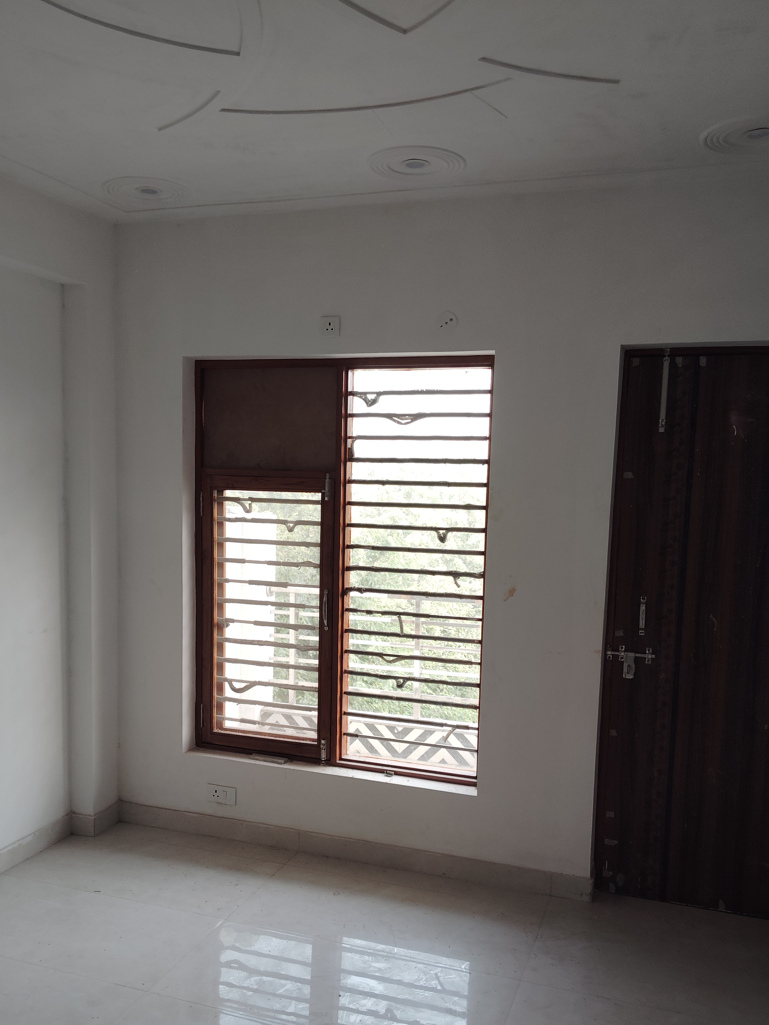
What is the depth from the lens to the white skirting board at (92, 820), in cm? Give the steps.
Edges: (70, 827), (119, 815)
Real size across the view ≈ 26.0 cm
Apparent size = √((119 - 70)² + (827 - 815)²) = 50 px
Focal length ≈ 950 px
Distance = focal length · real size / apparent size = 950 · 26.0 / 50 = 494.0 cm
